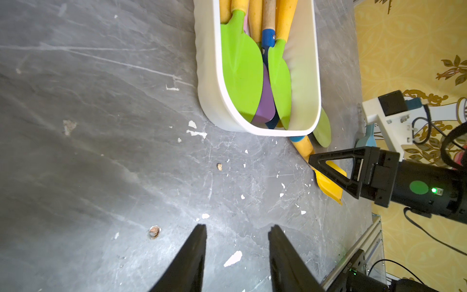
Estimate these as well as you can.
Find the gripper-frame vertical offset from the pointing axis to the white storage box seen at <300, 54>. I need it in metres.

up by 0.088

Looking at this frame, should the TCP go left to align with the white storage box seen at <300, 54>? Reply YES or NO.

NO

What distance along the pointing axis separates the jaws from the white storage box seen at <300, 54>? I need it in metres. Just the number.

0.204

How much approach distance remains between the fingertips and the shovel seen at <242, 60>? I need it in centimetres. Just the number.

13.9

